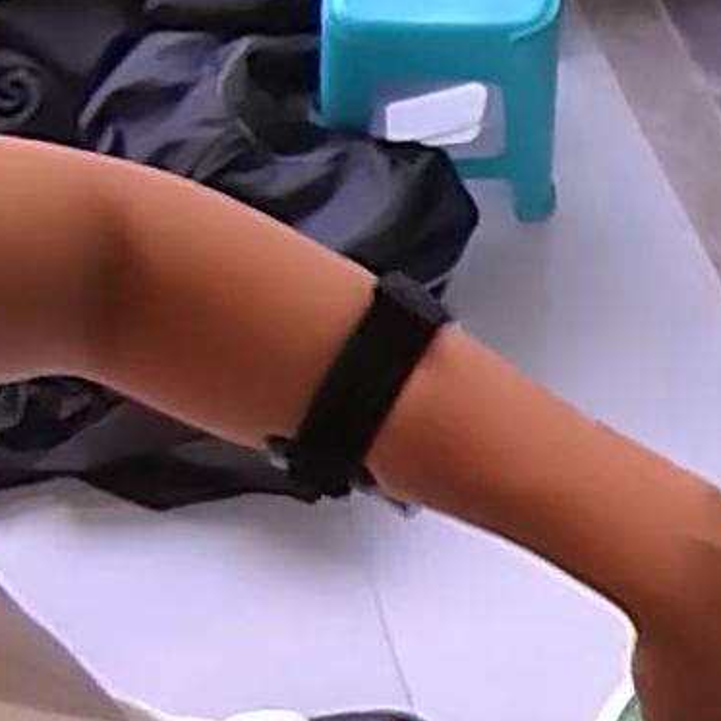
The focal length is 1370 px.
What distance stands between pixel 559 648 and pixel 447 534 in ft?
0.53

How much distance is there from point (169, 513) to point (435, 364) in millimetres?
1056

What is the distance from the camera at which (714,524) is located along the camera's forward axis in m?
0.41

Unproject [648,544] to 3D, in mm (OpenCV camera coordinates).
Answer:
(84, 54, 398)

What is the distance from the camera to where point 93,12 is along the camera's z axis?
1484 mm

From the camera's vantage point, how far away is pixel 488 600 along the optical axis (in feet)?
4.54

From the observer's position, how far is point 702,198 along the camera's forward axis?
157.7 cm

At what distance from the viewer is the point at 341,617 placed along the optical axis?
1400 millimetres

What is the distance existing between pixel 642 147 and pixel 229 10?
0.51 metres

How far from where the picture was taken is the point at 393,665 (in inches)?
54.35

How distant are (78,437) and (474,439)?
1.04m

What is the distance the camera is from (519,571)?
1.39 meters

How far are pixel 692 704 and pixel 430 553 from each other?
97.2cm

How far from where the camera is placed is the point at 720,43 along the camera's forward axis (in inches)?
65.50

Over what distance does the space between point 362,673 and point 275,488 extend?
20.8 centimetres

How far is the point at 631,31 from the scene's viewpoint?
1710 mm

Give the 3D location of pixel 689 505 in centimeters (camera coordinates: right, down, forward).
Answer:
(9.8, 4.3, 40.6)

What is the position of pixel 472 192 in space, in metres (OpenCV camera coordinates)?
(0.125, -0.187, 1.520)
